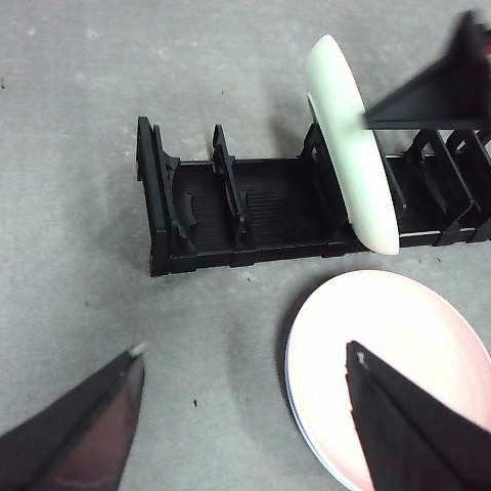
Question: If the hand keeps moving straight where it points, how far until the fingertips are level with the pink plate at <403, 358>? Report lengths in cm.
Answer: 26.6

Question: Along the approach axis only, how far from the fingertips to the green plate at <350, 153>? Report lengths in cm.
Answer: 22.5

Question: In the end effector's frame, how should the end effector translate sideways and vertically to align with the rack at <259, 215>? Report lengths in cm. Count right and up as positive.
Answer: [+1.3, -6.3]

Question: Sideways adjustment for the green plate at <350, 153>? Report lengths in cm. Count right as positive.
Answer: +7.3

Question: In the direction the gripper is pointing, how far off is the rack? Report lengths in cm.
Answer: 34.4

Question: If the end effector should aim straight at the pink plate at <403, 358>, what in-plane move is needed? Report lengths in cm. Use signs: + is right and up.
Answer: [+14.6, -18.0]

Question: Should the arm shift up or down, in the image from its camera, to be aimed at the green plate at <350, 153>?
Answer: up

